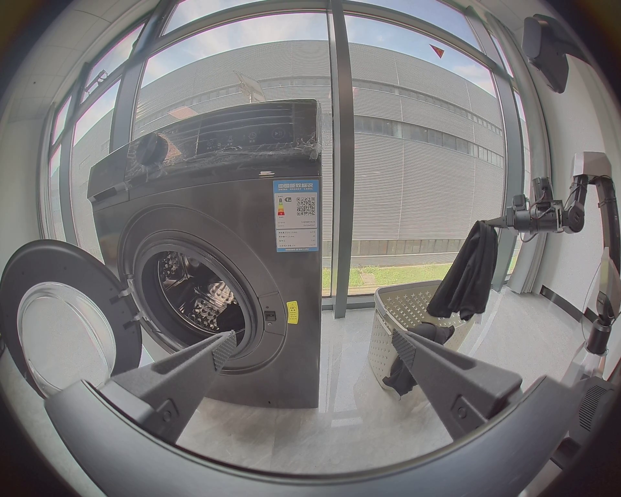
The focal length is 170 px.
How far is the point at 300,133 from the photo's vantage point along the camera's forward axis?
203 mm

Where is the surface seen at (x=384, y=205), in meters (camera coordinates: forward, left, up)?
(0.888, -0.417, 0.244)

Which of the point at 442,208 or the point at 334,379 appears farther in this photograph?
the point at 442,208

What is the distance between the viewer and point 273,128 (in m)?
0.201

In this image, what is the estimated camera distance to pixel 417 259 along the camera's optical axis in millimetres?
1009

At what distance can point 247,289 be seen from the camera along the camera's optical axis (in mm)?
294

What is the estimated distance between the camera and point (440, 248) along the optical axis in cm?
98.5

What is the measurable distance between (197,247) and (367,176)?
0.855 m

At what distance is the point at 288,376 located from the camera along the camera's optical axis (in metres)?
0.371

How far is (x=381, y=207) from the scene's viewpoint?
0.892 meters

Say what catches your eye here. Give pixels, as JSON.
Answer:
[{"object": "round door", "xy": [61, 317]}]

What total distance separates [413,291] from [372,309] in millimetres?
432

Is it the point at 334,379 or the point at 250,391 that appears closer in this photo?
the point at 250,391

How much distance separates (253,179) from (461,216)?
4.374ft

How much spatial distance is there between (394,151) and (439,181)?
0.362 m

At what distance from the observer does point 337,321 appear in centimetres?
92.4

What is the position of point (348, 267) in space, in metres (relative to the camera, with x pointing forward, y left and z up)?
(0.851, -0.197, -0.095)
